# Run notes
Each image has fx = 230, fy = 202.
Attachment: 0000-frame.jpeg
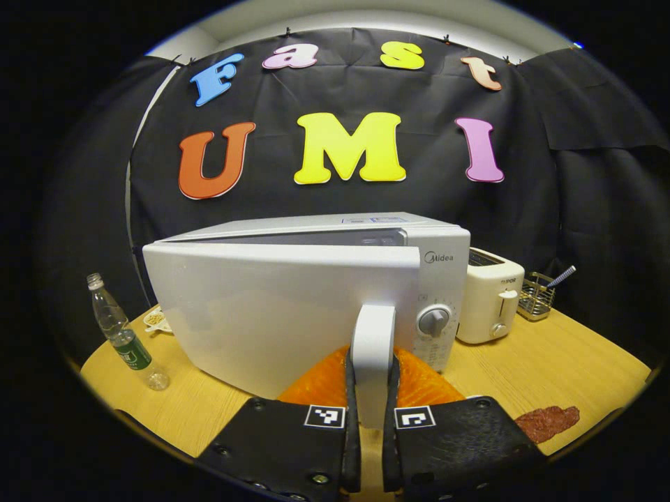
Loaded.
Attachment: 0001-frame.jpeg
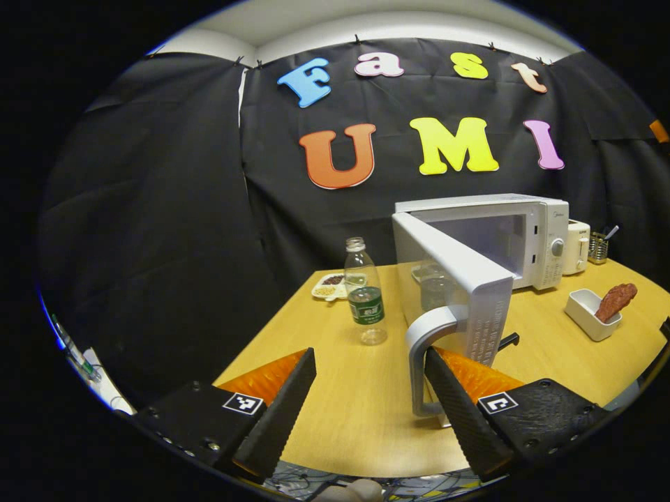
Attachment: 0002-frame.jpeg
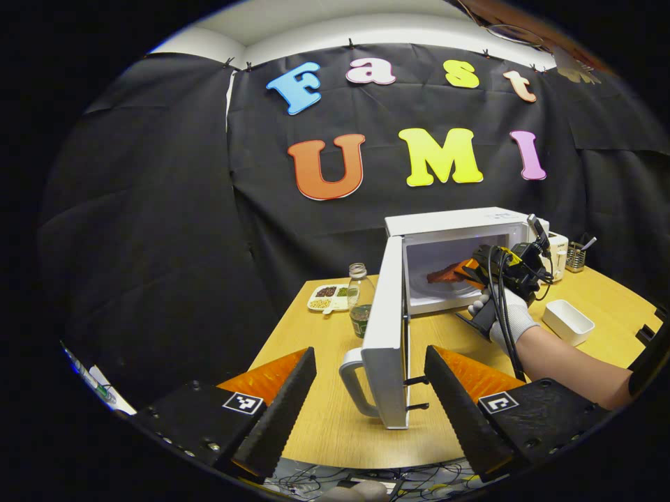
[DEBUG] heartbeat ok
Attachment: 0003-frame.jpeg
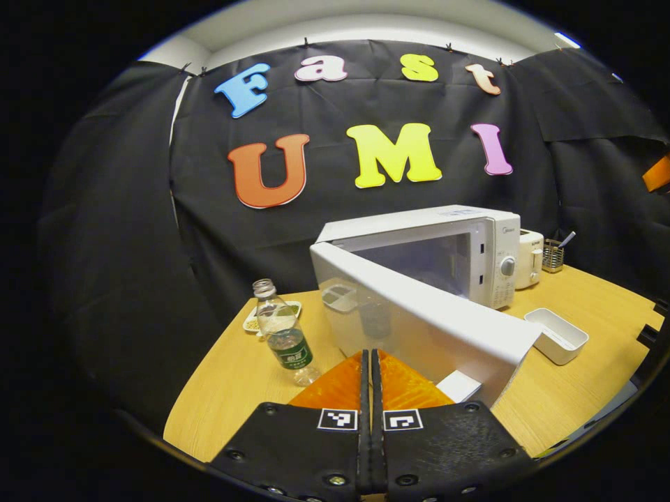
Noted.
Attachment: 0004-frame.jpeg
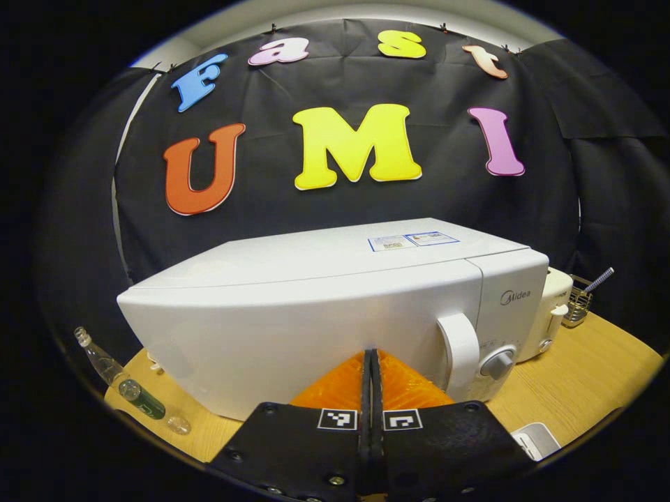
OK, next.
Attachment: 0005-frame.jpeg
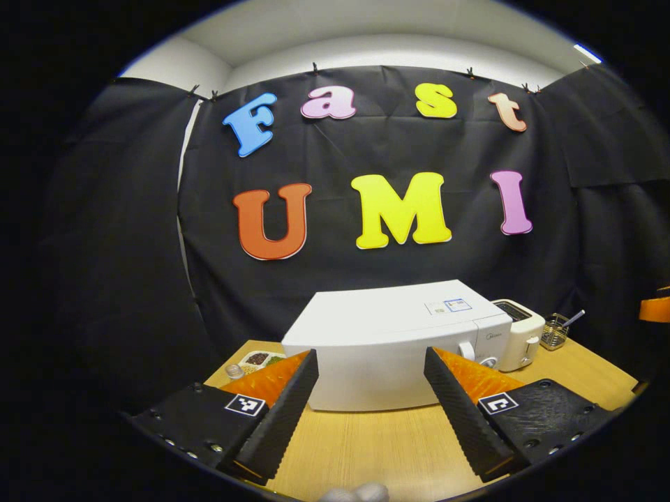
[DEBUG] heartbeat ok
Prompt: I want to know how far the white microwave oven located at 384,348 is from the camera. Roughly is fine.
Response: ~11 in

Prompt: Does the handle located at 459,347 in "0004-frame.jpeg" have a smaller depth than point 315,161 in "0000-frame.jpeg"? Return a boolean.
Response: True

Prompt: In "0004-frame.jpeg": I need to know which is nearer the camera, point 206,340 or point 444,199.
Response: Point 206,340

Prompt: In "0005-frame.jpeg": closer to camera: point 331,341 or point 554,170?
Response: Point 331,341

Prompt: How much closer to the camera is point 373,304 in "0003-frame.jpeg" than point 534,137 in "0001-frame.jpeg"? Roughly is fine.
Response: 14 in

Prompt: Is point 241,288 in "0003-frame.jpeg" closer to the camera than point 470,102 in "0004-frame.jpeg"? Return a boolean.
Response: False

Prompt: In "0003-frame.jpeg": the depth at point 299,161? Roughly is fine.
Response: ~28 in

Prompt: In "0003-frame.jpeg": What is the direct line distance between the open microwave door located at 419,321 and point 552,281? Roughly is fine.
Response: ~24 in

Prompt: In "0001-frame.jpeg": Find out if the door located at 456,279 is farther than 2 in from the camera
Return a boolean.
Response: True

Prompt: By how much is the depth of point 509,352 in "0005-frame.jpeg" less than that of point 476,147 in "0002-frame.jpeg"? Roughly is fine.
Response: 14 in

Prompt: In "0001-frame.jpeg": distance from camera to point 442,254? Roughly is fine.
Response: ~6 in

